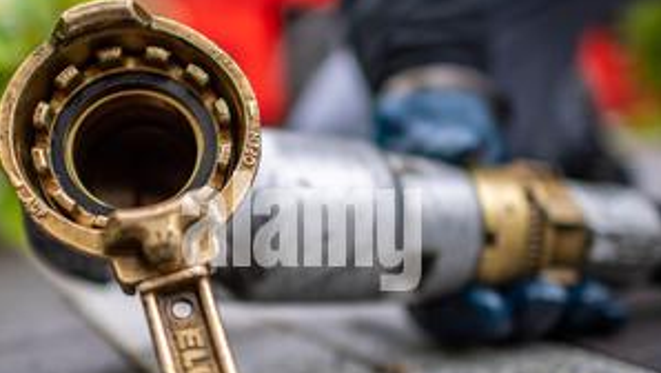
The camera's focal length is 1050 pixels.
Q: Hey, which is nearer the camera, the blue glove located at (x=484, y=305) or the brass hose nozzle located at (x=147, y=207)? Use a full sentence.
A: Comparing the blue glove located at (x=484, y=305) with the brass hose nozzle located at (x=147, y=207), the nearer to the camera is the brass hose nozzle.
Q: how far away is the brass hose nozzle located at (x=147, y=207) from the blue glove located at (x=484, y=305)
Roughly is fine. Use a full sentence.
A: distance from the blue glove located at (x=484, y=305) to the brass hose nozzle located at (x=147, y=207) is roughly 8 inches
